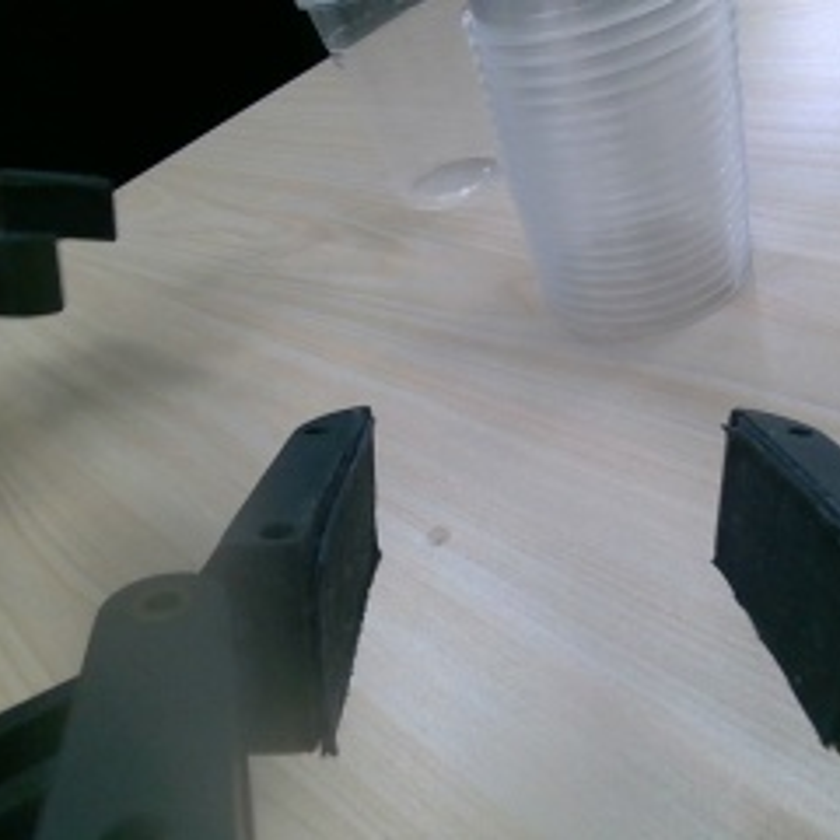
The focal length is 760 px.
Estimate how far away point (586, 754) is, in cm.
14.8
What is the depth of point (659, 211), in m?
0.211
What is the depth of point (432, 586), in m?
0.189
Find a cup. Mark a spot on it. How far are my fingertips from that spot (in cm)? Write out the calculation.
Where the fingertips would meet: at (542, 463), depth ≈ 11.2 cm
Cup: at (610, 71), depth ≈ 18.6 cm
Ahead = object depth - fingertip depth = 18.6 - 11.2 = 7.4 cm
Right of the fingertips ≈ 2.3 cm
Down from the fingertips ≈ -9.2 cm
Straight-line distance = sqrt(ahead^2 + right^2 + down^2) = sqrt(7.4^2 + 2.3^2 + (-9.2)^2) = 12.0 cm
